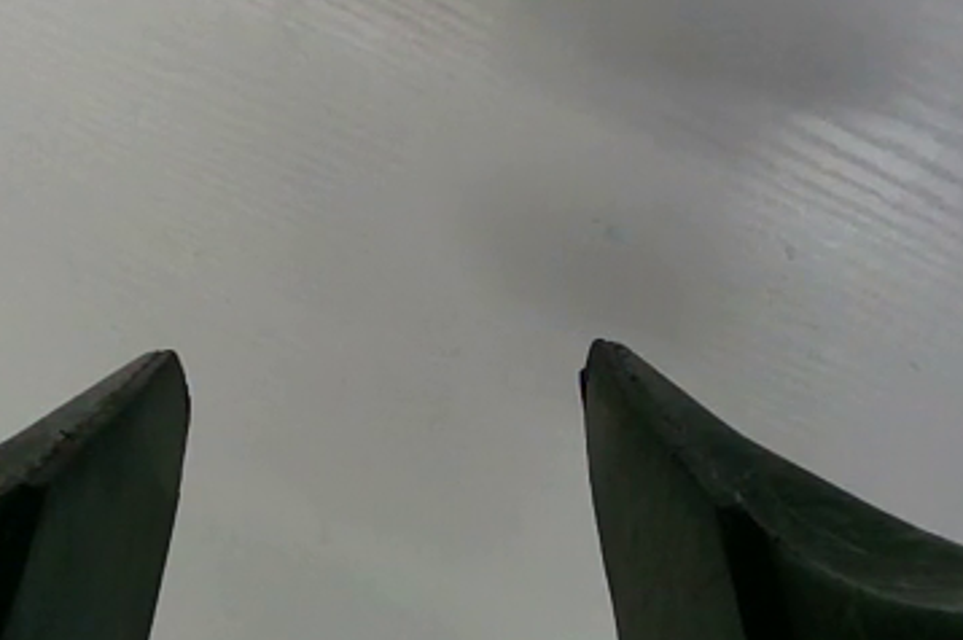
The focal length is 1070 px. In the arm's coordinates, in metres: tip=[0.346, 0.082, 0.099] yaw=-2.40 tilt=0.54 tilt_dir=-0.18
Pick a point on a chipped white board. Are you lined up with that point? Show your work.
Chipped white board: at (856, 95)
Where the gripper would land: (517, 179)
Offset right in the image ~ 0.059 m
Offset up in the image ~ 0.023 m
Image right, in the arm's axes = (cos(yaw), sin(yaw)) = (cos(-2.40), sin(-2.40)) = (-0.737, -0.675)
Image up, in the arm's axes = (-sin(yaw), cos(yaw)) = (0.675, -0.737)
Move = offset right * image right + offset up * image up = 0.059 * (-0.737, -0.675) + 0.023 * (0.675, -0.737) = (-0.028, -0.057) m
Goal = tip + move = (0.346, 0.082) + (-0.028, -0.057) = (0.318, 0.025) m
Length of the move = sqrt((-0.028)**2 + (-0.057)**2) = 0.064 m
Lined up (within 0.02 m)? 0.064 >= 0.02, so no
